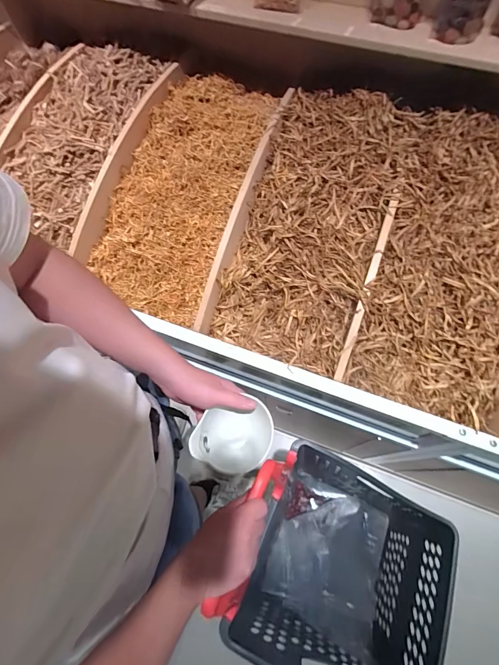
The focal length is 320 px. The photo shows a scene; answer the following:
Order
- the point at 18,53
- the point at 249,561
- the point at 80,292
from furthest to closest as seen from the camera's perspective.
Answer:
the point at 18,53, the point at 249,561, the point at 80,292

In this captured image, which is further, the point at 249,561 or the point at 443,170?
the point at 443,170

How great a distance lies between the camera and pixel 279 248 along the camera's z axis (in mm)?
633

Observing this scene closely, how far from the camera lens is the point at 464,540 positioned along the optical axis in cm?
142.2

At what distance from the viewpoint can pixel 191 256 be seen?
0.708 meters

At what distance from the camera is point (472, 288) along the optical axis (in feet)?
1.755

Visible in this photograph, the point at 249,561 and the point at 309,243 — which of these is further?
the point at 309,243

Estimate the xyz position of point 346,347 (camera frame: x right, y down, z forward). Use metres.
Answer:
(0.185, 0.022, 0.588)

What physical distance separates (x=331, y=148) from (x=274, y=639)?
1037 mm

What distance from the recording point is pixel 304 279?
2.027 feet

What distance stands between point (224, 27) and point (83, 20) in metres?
0.419

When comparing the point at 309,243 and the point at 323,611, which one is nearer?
the point at 309,243

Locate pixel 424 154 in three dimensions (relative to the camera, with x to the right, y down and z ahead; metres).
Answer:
(0.370, -0.379, 0.597)

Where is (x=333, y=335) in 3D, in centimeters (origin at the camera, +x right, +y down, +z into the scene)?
(16.8, 0.2, 61.7)

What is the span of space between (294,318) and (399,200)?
31.6cm

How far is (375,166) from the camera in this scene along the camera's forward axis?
1.958ft

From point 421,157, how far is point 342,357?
0.448 metres

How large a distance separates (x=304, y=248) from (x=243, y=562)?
51.2cm

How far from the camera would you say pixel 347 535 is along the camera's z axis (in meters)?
1.106

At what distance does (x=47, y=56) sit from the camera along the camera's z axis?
854mm

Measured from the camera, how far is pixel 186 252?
70.7cm

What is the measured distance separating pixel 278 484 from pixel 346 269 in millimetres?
492

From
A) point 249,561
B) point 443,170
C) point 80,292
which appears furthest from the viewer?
point 443,170
